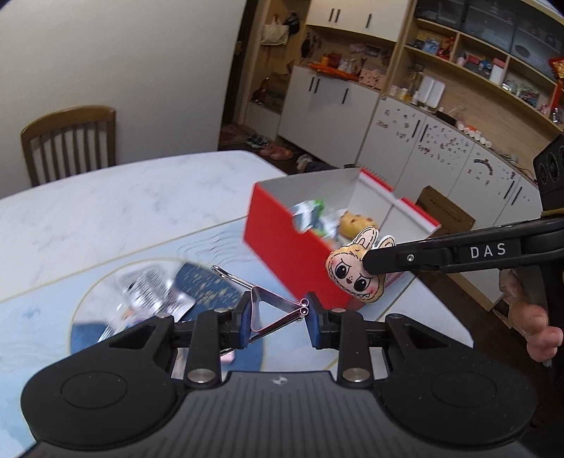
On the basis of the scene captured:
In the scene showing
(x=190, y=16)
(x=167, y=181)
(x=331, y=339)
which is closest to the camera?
(x=331, y=339)

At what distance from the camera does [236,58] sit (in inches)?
101.89

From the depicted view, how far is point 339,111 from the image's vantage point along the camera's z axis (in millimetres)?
2084

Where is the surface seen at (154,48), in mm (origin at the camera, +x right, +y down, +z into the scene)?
(-543, -813, 843)

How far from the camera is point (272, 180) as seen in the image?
0.40 metres

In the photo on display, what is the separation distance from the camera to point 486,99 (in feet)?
4.40

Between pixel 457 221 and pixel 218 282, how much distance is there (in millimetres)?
1720

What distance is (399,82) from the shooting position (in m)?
1.75

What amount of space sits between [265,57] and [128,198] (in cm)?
297.0

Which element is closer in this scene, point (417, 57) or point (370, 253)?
point (370, 253)

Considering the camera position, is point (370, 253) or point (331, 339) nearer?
point (331, 339)

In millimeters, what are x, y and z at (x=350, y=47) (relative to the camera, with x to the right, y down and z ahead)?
(707, -1863, 2067)

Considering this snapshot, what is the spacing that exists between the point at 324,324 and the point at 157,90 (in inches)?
50.11

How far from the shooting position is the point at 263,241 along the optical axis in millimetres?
395

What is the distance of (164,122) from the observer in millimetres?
1125

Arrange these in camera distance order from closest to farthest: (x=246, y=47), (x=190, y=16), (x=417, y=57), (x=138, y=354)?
(x=138, y=354)
(x=190, y=16)
(x=417, y=57)
(x=246, y=47)

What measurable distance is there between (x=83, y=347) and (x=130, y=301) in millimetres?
91

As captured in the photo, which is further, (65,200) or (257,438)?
(65,200)

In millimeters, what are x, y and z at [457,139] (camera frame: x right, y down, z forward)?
(1240, -661, 1437)

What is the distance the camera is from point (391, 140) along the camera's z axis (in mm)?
1826

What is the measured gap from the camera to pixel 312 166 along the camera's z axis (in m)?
2.49

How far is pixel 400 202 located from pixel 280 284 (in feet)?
0.96

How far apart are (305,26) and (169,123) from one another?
1935mm
